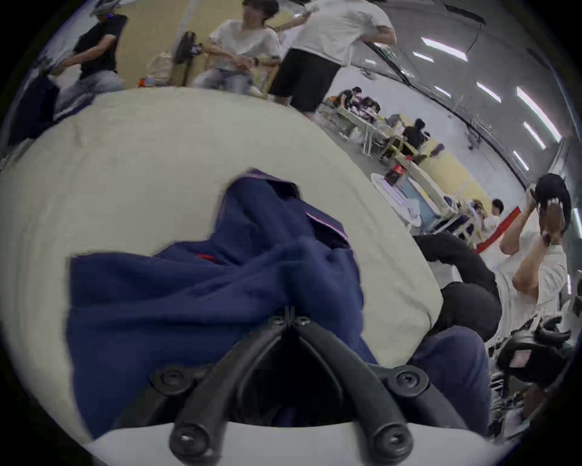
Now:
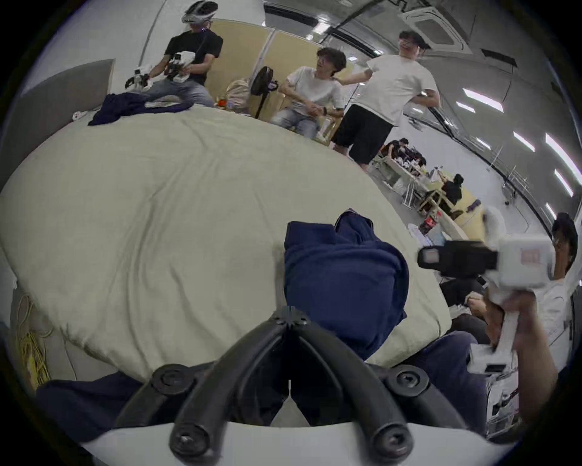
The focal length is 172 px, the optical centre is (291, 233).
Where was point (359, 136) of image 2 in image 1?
[300, 82]
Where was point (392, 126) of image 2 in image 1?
[339, 66]
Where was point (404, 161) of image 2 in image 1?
[359, 110]
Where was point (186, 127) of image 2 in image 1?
[74, 128]
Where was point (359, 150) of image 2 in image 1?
[301, 97]
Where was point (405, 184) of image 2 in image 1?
[362, 133]
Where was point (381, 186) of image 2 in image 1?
[336, 137]
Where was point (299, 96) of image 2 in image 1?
[225, 52]
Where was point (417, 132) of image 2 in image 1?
[370, 81]
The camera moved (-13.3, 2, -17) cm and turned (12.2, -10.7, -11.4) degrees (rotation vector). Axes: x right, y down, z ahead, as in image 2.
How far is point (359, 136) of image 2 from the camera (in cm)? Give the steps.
In image 1: (300, 82)
Lens distortion: too large to triangulate
Depth: about 115.3 cm
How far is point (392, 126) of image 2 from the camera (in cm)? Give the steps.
In image 1: (339, 66)
Lens distortion: too large to triangulate
Depth: about 101.1 cm
